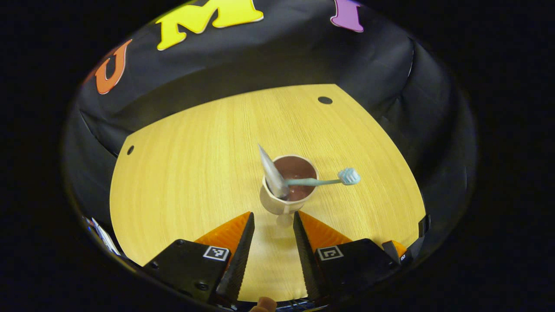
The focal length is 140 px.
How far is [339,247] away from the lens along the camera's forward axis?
64mm
